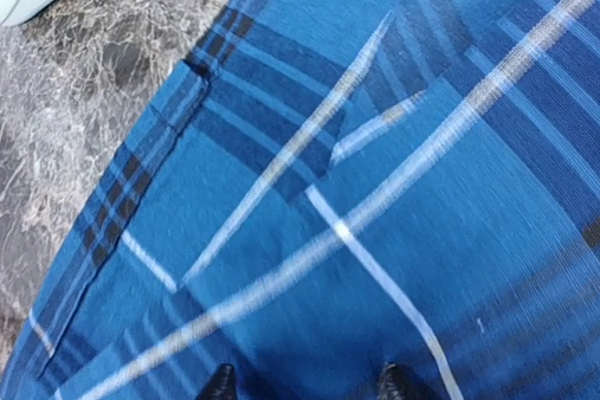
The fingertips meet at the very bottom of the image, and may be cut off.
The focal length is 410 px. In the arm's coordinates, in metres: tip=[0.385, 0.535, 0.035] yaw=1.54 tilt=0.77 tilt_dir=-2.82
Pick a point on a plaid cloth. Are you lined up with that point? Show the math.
Plaid cloth: at (415, 157)
Going straight down, the gripper lands at: (308, 381)
Error right in the image ≈ 0.029 m
Error up in the image ≈ 0.054 m
Image right, in the arm's axes = (cos(yaw), sin(yaw)) = (cos(1.54), sin(1.54)) = (0.031, 1.000)
Image up, in the arm's axes = (-sin(yaw), cos(yaw)) = (-1.000, 0.031)
Move = error right × image right + error up × image up = 0.029 × (0.031, 1.000) + 0.054 × (-1.000, 0.031) = (-0.053, 0.031) m
New position = tip + move = (0.385, 0.535) + (-0.053, 0.031) = (0.332, 0.566) m
Length of the move = √((-0.053)² + 0.031²) = 0.061 m
Lined up (within 0.02 m)? 0.061 ≥ 0.02, so no
